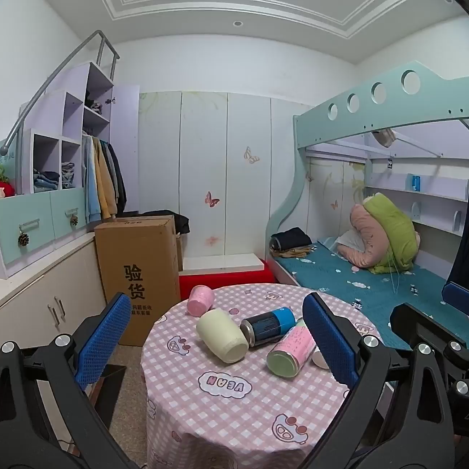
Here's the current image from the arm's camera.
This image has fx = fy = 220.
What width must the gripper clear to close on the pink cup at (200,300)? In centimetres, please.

That'd be about 6.8 cm.

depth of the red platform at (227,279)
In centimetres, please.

About 161.1 cm.

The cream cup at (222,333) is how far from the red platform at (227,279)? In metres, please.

About 1.234 m.

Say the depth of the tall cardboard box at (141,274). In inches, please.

47.1 in from the camera.

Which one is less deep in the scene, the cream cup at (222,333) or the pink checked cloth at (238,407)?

Closer: the pink checked cloth

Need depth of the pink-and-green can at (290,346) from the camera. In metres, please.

Its depth is about 0.342 m.

